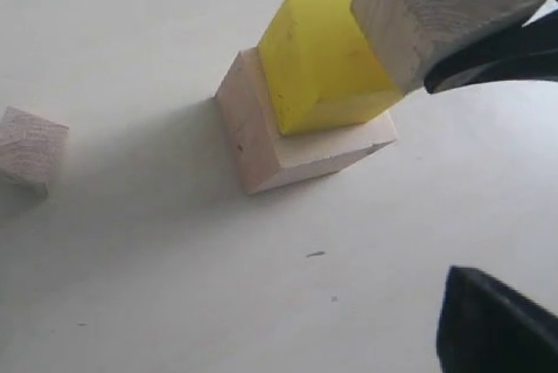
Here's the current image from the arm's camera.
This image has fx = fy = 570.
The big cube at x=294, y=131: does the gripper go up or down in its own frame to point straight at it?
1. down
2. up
1
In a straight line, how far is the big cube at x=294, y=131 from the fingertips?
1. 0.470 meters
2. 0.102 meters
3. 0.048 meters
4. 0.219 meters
4
